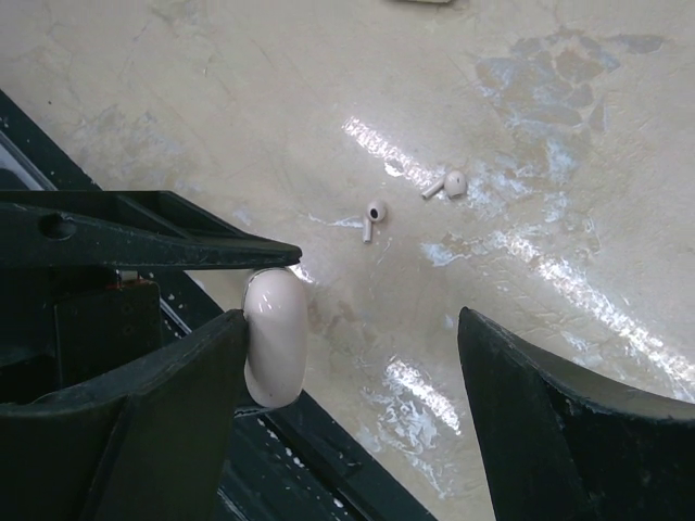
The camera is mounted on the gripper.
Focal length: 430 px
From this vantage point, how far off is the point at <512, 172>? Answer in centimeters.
29.0 centimeters.
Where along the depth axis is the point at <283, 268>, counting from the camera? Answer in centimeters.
Its depth is about 16.0 centimeters.
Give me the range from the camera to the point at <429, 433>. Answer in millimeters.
Roughly 291 millimeters from the viewpoint.
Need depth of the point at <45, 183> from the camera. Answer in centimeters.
Its depth is about 41.4 centimeters.
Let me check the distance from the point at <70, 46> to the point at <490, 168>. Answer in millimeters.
I get 429 millimeters.
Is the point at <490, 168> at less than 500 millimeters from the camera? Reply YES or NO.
YES
